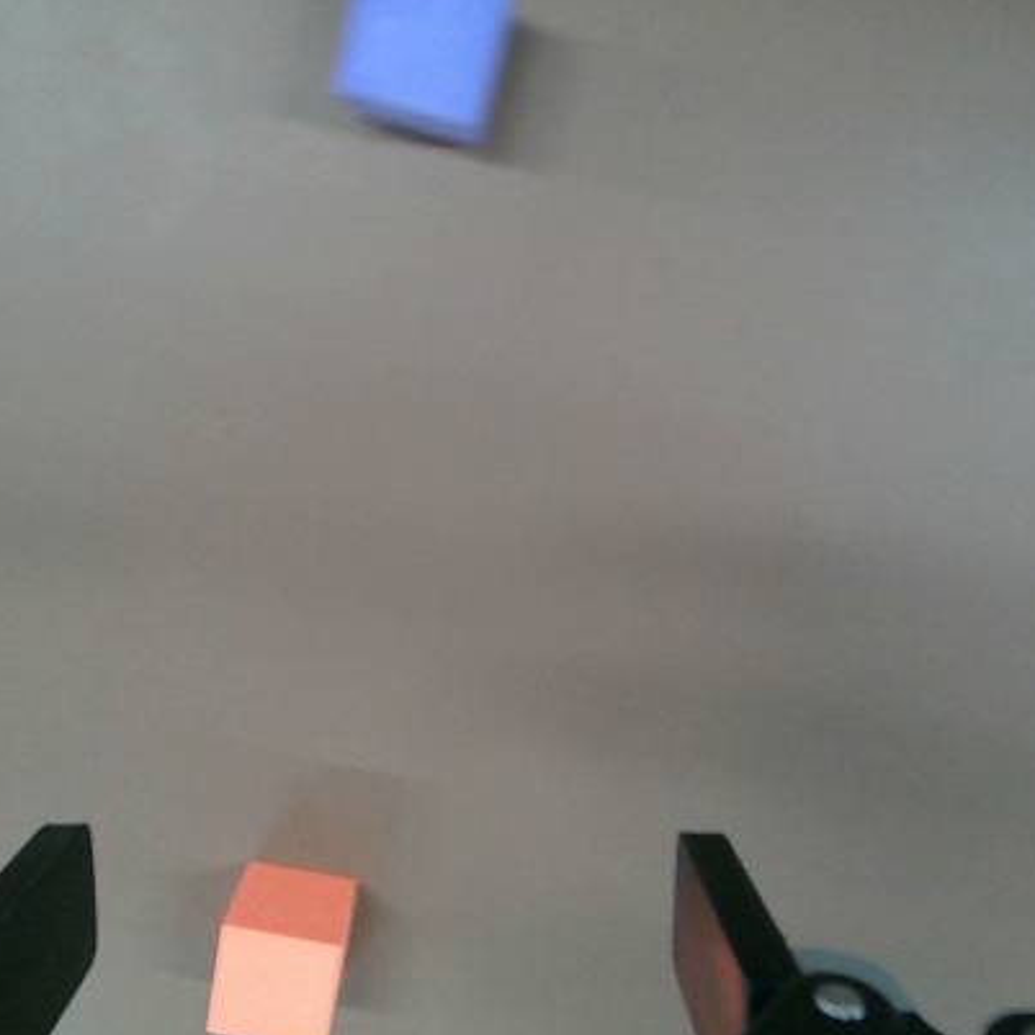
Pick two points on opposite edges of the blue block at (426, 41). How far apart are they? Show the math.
Physical size ≈ 6.6 cm
Edge pixels: (345, 23), (503, 60)
Size in the image = √((503 - 345)² + (60 - 23)²) = 162 px
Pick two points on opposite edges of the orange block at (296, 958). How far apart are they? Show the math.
Physical size ≈ 6.1 cm
Edge pixels: (221, 943), (342, 968)
Size in the image = √((342 - 221)² + (968 - 943)²) = 124 px
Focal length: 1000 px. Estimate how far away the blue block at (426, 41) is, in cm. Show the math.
Depth = focal length × physical size / size in the image = 1000 × 6.6 / 162 = 40.7 cm
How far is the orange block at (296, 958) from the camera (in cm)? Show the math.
Depth = focal length × physical size / size in the image = 1000 × 6.1 / 124 = 49.2 cm
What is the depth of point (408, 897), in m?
0.545
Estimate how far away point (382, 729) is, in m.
0.526
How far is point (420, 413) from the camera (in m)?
0.493
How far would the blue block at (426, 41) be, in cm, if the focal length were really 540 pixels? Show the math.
Depth = focal length × physical size / size in the image = 540 × 6.6 / 162 = 22.0 cm
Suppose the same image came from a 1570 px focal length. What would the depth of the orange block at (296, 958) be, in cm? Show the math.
Depth = focal length × physical size / size in the image = 1570 × 6.1 / 124 = 77.2 cm
